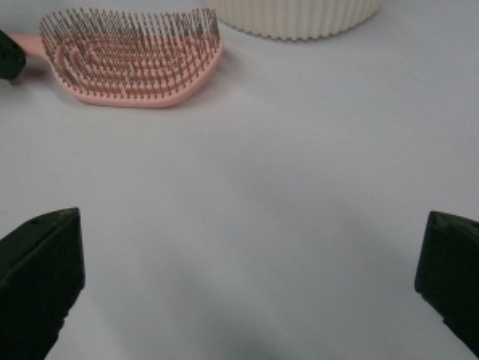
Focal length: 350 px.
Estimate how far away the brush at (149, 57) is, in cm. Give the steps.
Physical size: about 11.7 cm
Opposite edges: (47, 59), (220, 57)
Size in pixels = sqrt((220 - 47)^2 + (59 - 57)^2) = 173 px
Depth = focal length * physical size / size in pixels = 350 * 11.7 / 173 = 23.7 cm
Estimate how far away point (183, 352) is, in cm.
13.8
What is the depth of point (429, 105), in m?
0.20
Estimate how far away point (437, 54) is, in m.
0.22
